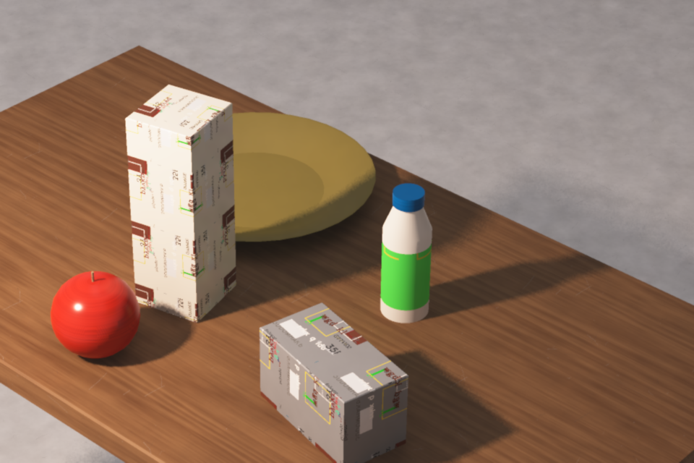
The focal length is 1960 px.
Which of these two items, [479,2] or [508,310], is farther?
[479,2]

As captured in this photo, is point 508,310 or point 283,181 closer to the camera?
point 508,310

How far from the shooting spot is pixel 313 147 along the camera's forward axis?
6.984 ft

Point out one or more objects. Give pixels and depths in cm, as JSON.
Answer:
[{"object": "bottle", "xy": [406, 257], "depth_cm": 184.0}]

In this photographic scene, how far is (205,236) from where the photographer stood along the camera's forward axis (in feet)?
6.046

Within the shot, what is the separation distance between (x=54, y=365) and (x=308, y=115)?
2.082 meters

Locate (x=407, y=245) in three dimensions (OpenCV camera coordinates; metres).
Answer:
(0.056, 0.013, 1.833)

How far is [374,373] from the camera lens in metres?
1.691

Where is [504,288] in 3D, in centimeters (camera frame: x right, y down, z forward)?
(15.5, 5.6, 193.3)

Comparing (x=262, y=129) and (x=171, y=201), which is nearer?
(x=171, y=201)

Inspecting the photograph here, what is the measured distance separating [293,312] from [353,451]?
0.237 metres

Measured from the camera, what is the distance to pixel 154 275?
6.147ft

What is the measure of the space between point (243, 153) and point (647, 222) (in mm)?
1575

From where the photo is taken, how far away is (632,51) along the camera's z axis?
13.456 ft

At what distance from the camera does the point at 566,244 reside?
137.68 inches

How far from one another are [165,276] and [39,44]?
2313 mm

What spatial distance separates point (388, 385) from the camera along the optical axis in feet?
5.515

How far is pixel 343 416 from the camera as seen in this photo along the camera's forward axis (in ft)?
5.466
